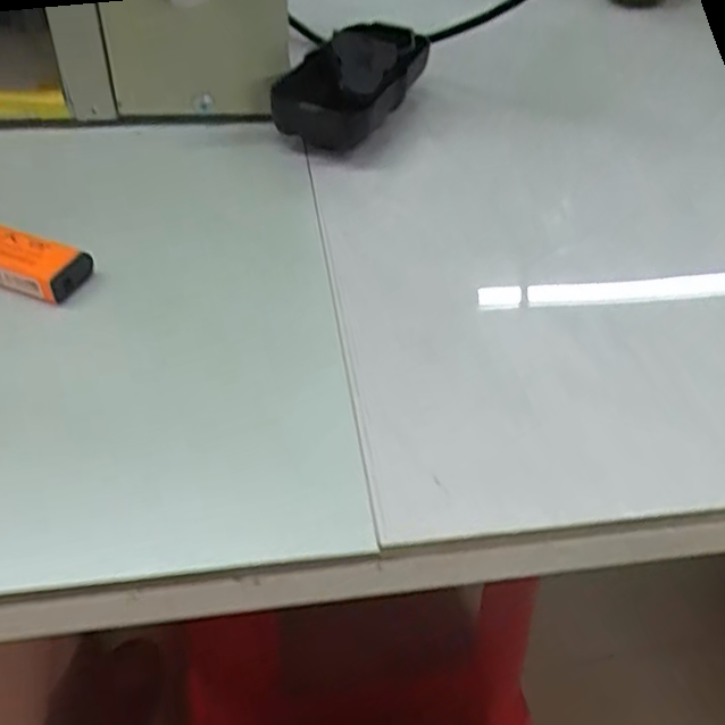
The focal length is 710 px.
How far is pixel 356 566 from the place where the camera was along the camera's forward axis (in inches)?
8.13

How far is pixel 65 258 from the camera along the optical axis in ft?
0.861

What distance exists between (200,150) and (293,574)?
0.239 m

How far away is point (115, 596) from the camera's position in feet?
0.642

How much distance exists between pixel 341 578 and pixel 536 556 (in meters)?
0.060

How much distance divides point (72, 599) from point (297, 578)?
0.061m

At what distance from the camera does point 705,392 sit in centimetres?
81.7

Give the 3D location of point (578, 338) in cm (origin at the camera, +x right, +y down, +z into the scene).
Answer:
(21.5, -2.4, 70.6)

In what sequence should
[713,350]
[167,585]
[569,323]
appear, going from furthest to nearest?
[713,350] → [569,323] → [167,585]

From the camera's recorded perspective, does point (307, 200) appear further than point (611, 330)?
No

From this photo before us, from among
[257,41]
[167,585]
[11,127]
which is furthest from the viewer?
[11,127]

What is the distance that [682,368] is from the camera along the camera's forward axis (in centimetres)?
81.3

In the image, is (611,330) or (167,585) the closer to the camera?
(167,585)

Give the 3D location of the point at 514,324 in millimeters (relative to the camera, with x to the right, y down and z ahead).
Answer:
(137, -34, 643)

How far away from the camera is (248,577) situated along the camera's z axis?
201mm

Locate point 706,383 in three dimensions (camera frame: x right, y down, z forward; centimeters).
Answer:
(39.7, 2.4, 81.9)

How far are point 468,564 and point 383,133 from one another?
0.807 ft

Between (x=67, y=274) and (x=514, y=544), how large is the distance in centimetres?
18.2

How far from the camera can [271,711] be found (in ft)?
2.670

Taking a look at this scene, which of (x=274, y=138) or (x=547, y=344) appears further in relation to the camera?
(x=547, y=344)

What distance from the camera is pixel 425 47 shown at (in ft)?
1.289

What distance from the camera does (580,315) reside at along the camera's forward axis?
0.698 meters

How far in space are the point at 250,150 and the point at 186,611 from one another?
0.779ft
